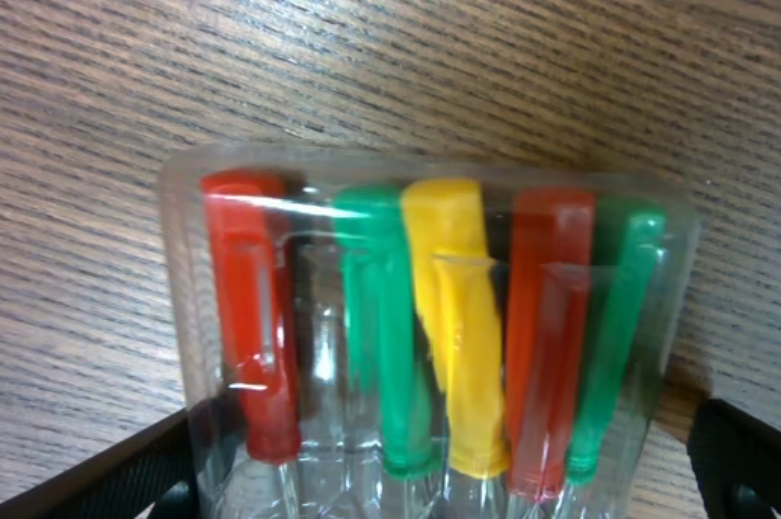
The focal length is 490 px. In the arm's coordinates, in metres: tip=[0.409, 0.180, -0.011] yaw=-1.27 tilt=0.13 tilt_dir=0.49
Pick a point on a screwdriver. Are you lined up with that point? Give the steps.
Screwdriver: pixel (248, 227)
Going straight down, the gripper lands at: (460, 422)
Error right in the image ~ -0.030 m
Error up in the image ~ 0.043 m
Image right, in the arm's axes = (cos(yaw), sin(yaw)) = (cos(-1.27), sin(-1.27)) = (0.296, -0.955)
Image up, in the arm's axes = (-sin(yaw), cos(yaw)) = (0.955, 0.296)
Move = error right * image right + error up * image up = -0.030 * (0.296, -0.955) + 0.043 * (0.955, 0.296) = (0.032, 0.041) m
Target = tip + move = (0.409, 0.180) + (0.032, 0.041) = (0.441, 0.221) m
Distance to move = sqrt(0.032**2 + 0.041**2) = 0.052 m
Lined up (within 0.02 m)? 0.052 >= 0.02, so no
